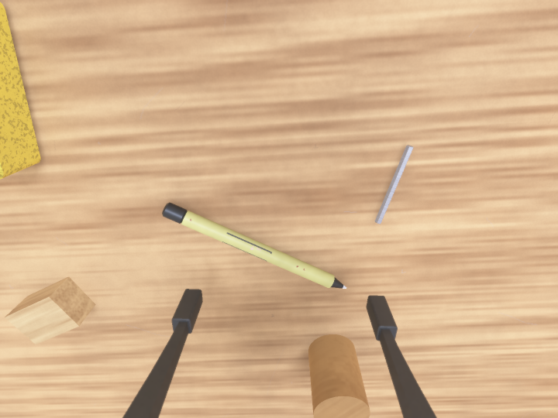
what's the real distance the pen near <249, 245> to pixel <76, 96>
Measure in cm. Number only. 10.9
How much distance separates the camera from pixel <259, 95>? Measure in cm. Number only. 14.6
How distant is pixel <259, 95> from the block near <51, 311>? Measure in cm. Number only. 16.6
So which is further, the block near <51, 311> or pixel <107, 85>? block near <51, 311>
What's the z-distance of pixel <267, 213> from the camera? Measure in cm. Number only. 17.1
please estimate depth for the cylinder near <336, 379>
Measure in cm. Number only. 18.0
How far into the scene is pixel <76, 96>, counting from the camera? Measure in cm. Number only. 14.7
